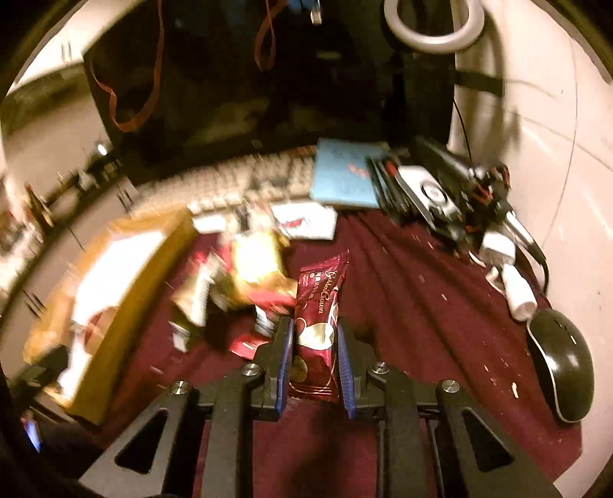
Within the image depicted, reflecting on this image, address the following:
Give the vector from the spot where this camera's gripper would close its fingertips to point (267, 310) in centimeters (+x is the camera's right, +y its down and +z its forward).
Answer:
(-3.6, 0.0, 5.3)

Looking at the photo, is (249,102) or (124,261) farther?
(249,102)

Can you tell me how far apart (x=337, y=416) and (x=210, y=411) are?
0.096m

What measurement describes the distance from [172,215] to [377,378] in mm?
367

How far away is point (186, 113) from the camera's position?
1.094 feet

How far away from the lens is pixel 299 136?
1.247ft

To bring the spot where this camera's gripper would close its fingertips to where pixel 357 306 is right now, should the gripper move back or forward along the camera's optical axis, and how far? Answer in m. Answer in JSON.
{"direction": "forward", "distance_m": 0.063}

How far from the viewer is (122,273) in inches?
10.94

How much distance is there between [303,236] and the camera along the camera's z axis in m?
0.265

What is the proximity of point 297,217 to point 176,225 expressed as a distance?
0.540 feet

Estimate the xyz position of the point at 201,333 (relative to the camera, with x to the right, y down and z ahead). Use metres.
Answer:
(-0.100, 0.063, 0.190)

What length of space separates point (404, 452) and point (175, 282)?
276 millimetres

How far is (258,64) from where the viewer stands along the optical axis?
0.887 feet

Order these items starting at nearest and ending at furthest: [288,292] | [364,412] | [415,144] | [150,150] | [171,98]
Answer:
[364,412] < [288,292] < [415,144] < [171,98] < [150,150]

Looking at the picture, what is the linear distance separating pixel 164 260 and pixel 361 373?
27.0 cm

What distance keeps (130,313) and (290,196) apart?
257mm

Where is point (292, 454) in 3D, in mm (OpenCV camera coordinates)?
(-12, 119, 112)

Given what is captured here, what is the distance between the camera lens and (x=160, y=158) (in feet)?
1.323

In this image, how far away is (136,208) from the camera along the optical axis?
38.7 centimetres

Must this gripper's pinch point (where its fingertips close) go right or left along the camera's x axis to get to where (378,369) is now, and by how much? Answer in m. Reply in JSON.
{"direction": "right", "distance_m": 0.024}

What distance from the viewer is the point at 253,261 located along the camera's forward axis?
0.211 metres

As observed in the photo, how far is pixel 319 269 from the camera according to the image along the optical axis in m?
0.145

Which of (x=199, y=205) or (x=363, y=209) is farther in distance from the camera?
(x=199, y=205)

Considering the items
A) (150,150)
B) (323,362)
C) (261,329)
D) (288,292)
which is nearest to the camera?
(323,362)

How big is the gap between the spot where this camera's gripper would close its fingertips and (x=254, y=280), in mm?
92

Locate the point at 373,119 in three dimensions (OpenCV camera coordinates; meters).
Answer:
(0.104, -0.247, 0.341)

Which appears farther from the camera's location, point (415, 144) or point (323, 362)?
point (415, 144)
